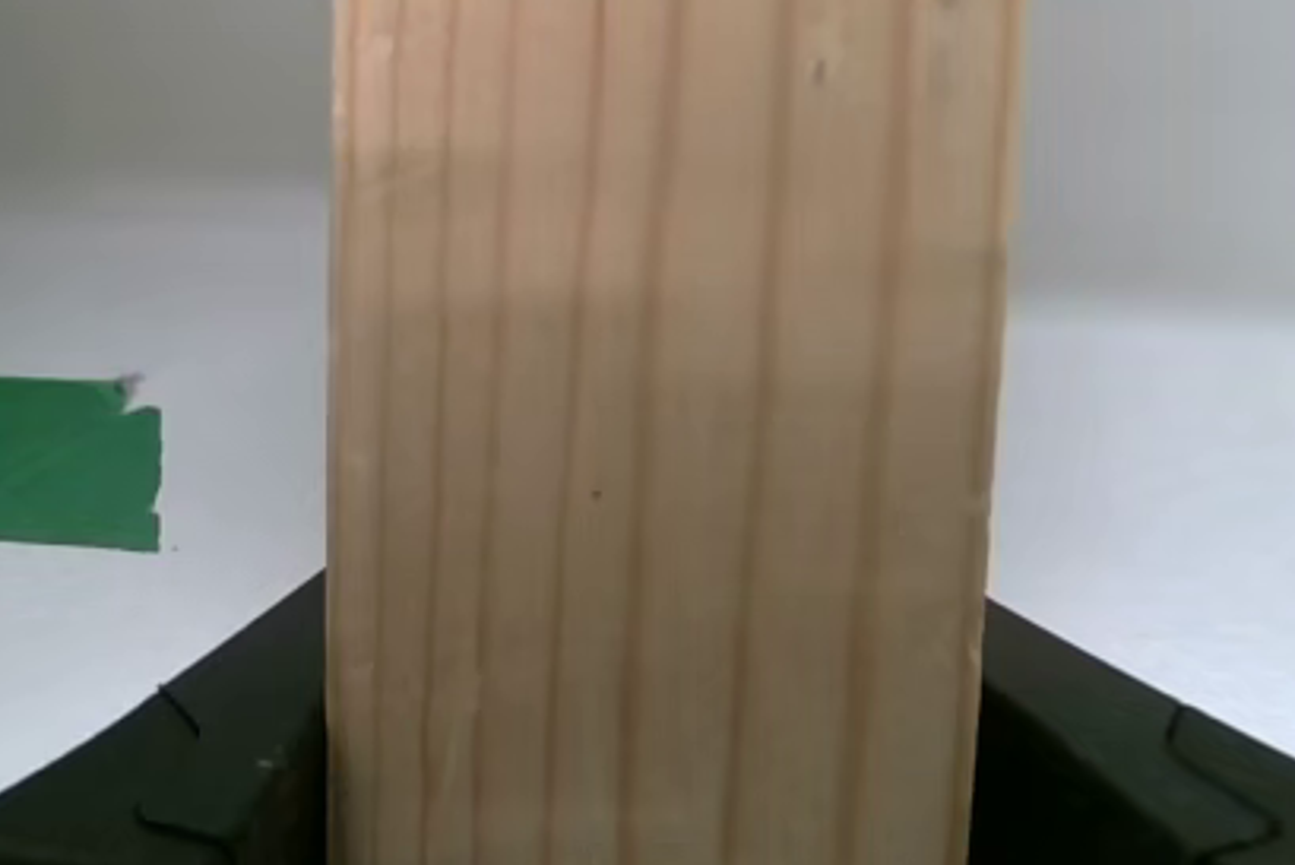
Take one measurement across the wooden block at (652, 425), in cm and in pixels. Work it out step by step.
Real size: about 3.8 cm
Edges: (334, 421), (993, 431)
Apparent size = sqrt((993 - 334)^2 + (431 - 421)^2) = 659 px
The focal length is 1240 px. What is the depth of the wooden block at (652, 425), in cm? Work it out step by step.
Depth = focal length * real size / apparent size = 1240 * 3.8 / 659 = 7.2 cm
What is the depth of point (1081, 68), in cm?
16.1
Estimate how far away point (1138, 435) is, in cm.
16.4
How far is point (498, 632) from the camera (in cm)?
7.2
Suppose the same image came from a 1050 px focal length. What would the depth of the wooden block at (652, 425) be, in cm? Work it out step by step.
Depth = focal length * real size / apparent size = 1050 * 3.8 / 659 = 6.1 cm
